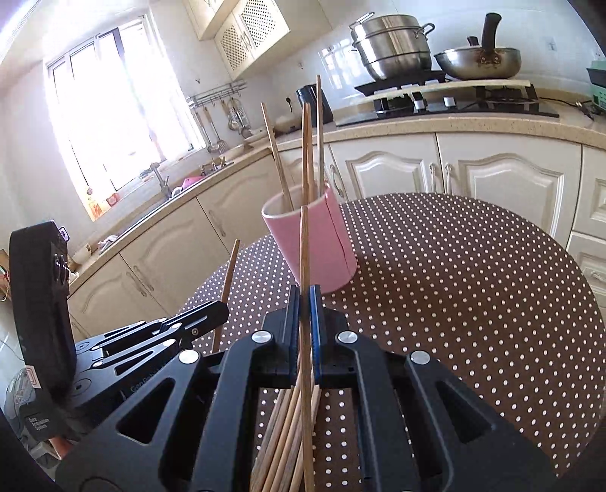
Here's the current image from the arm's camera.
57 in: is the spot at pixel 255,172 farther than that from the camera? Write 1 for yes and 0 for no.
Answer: 0
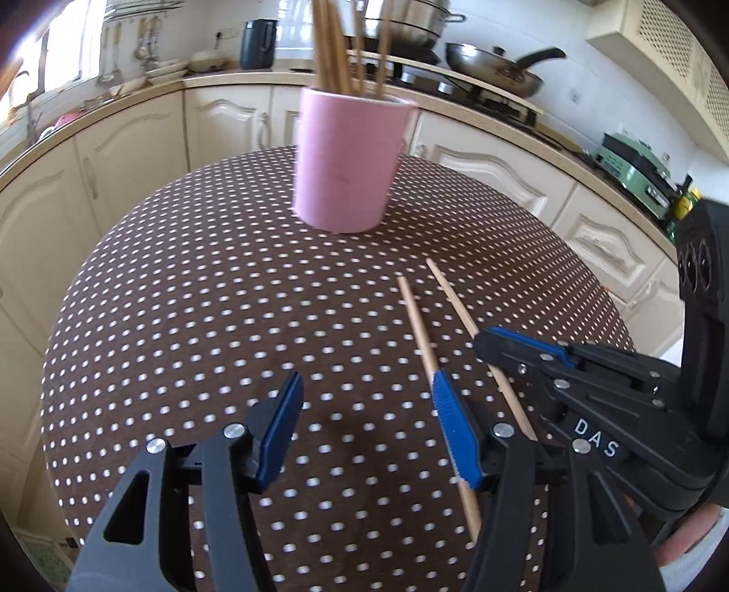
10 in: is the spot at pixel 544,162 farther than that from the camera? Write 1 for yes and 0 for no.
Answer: 1
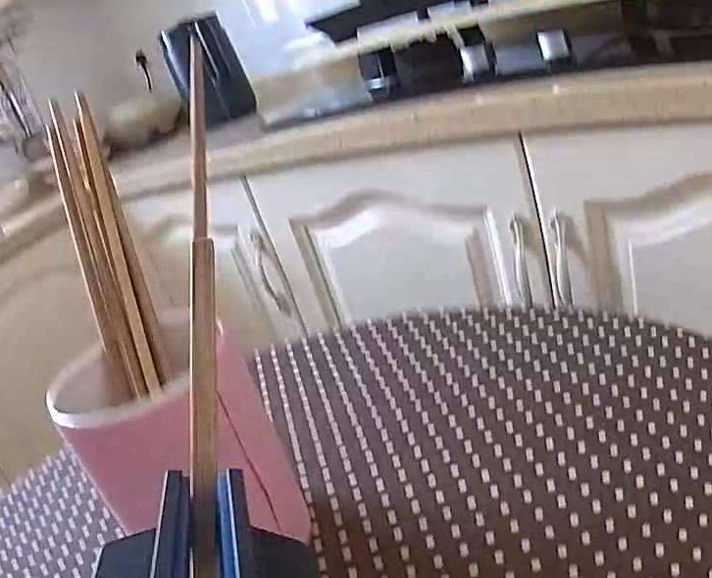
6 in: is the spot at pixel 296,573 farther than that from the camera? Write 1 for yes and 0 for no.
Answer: 0
